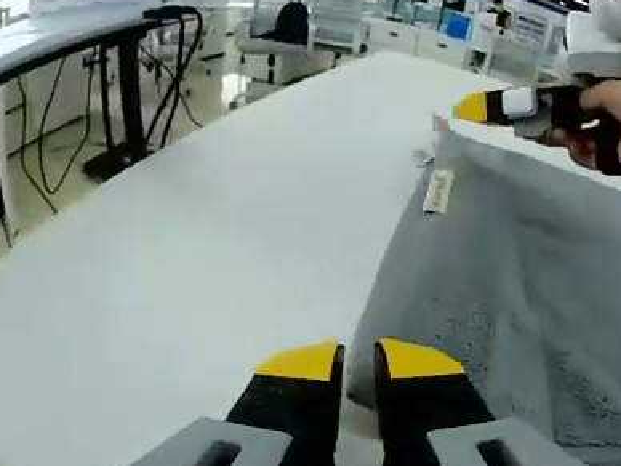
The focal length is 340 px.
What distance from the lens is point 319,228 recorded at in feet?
0.739

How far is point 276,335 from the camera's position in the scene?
158 mm

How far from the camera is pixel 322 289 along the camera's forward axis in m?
0.184

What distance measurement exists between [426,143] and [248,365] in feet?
1.019

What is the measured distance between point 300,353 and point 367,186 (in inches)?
7.44

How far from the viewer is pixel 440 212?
245 mm

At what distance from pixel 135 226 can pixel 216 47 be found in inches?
138.97

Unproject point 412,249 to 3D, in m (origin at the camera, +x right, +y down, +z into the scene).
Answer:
(0.064, 0.011, 0.210)

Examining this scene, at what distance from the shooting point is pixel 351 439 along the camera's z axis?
11.9 cm

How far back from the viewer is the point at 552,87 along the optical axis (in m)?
0.189

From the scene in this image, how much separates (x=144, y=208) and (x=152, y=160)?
0.073 meters

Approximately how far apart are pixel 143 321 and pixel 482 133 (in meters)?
0.453

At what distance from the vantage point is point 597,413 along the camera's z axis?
0.358 feet

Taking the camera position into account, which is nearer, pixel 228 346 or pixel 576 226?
pixel 228 346

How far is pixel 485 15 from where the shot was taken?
8.406 feet

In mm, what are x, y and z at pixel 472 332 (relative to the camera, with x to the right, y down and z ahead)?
(81, 54, 156)

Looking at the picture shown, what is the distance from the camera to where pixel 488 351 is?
0.148m

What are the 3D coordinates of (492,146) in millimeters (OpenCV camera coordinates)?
(225, -105, 370)

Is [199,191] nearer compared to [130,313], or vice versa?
[130,313]

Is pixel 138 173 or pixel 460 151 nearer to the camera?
pixel 138 173

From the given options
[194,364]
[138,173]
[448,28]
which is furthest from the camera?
[448,28]

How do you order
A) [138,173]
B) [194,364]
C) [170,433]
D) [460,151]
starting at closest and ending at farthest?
[170,433], [194,364], [138,173], [460,151]

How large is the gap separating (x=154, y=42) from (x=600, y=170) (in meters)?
3.104
